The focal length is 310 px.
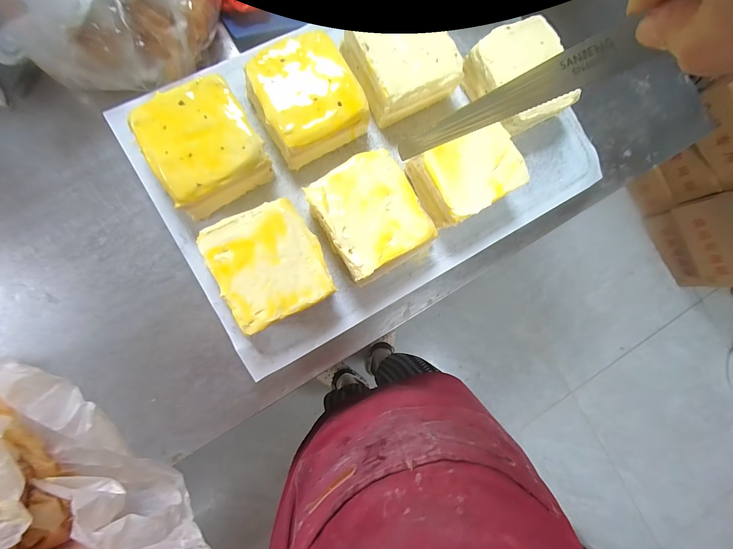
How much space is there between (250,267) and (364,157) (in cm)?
18.2

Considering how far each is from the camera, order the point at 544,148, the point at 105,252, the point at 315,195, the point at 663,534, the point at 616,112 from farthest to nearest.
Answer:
the point at 663,534 > the point at 616,112 > the point at 544,148 > the point at 105,252 > the point at 315,195

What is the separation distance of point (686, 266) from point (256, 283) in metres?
1.654

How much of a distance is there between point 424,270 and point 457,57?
276mm

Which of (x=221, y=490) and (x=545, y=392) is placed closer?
(x=221, y=490)

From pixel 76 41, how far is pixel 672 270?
188.1cm

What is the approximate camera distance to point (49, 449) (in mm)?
184

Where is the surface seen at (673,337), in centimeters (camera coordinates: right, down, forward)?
(129.0, 26.7, 131.8)

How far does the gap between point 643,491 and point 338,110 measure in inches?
68.62

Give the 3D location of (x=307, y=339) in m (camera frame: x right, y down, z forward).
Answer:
(-0.076, 0.085, 0.407)

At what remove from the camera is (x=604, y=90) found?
0.505 m

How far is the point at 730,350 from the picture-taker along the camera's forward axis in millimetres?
1320

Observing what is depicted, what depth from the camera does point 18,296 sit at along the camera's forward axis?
1.309 ft

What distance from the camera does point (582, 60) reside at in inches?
7.08

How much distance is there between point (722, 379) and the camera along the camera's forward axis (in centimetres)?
130.1

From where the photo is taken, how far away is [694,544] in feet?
3.967

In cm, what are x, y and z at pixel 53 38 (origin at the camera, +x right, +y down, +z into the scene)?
(-33.1, -24.9, 33.1)

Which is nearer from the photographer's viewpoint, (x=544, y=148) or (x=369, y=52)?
(x=369, y=52)

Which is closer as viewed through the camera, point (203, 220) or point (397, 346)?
point (203, 220)

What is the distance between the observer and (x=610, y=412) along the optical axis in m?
1.260

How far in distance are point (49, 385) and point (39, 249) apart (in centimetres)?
34.7

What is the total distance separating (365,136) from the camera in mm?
429

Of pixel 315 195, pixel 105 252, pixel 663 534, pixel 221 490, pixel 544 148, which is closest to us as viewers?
pixel 315 195
